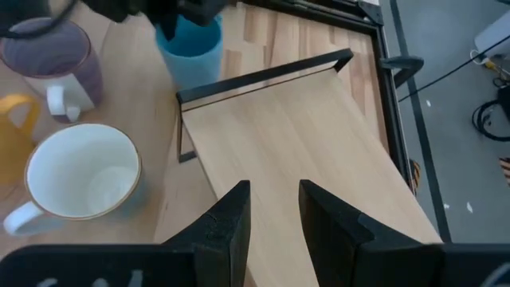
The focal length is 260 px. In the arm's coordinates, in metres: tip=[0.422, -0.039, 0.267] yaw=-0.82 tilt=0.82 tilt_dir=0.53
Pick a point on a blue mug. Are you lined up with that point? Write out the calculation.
Blue mug: pixel (199, 37)
Going straight down, the gripper lands at: (212, 241)
Gap right in the image: about -0.048 m
Gap up in the image: about 0.271 m
Image right, in the arm's axes = (cos(yaw), sin(yaw)) = (cos(-0.82), sin(-0.82)) = (0.682, -0.731)
Image up, in the arm's axes = (-sin(yaw), cos(yaw)) = (0.731, 0.682)
Move = gap right * image right + gap up * image up = -0.048 * (0.682, -0.731) + 0.271 * (0.731, 0.682) = (0.165, 0.220) m
New position = tip + move = (0.422, -0.039) + (0.165, 0.220) = (0.587, 0.181) m
Distance to move = sqrt(0.165^2 + 0.220^2) = 0.275 m
Lined up (within 0.02 m)? 0.275 >= 0.02, so no
